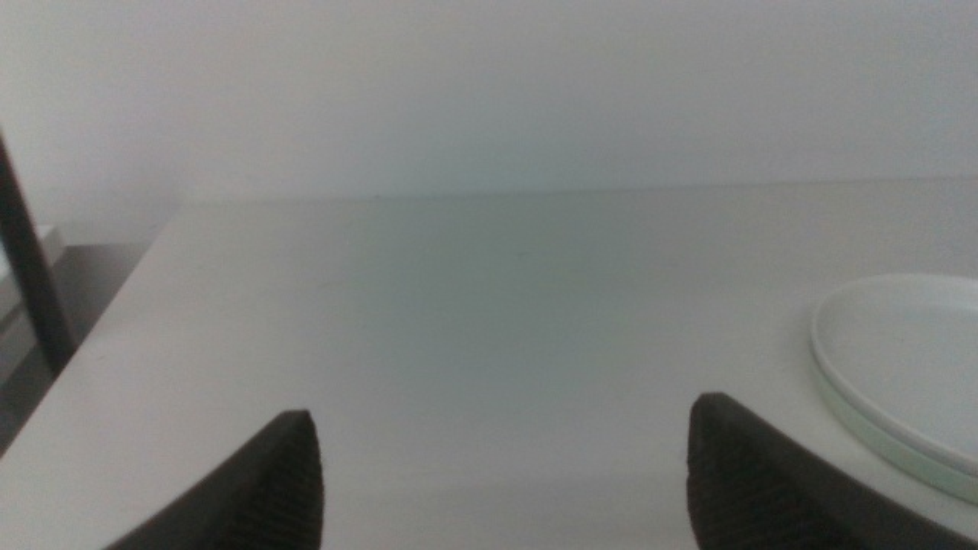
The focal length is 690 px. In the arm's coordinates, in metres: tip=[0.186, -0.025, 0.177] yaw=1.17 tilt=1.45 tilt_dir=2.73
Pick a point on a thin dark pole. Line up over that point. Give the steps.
Thin dark pole: at (25, 254)
Going straight down, the gripper lands: below the image
Error right in the image ≈ -0.265 m
Error up in the image ≈ 0.269 m
Image right, in the arm's axes = (cos(yaw), sin(yaw)) = (cos(1.17), sin(1.17)) = (0.390, 0.921)
Image up, in the arm's axes = (-sin(yaw), cos(yaw)) = (-0.921, 0.390)
Move = error right × image right + error up × image up = -0.265 × (0.390, 0.921) + 0.269 × (-0.921, 0.390) = (-0.351, -0.139) m
Goal = tip + move = (0.186, -0.025) + (-0.351, -0.139) = (-0.165, -0.164) m
Distance to move = √((-0.351)² + (-0.139)²) = 0.378 m
Already lined up (within 0.02 m)? 0.378 ≥ 0.02, so no
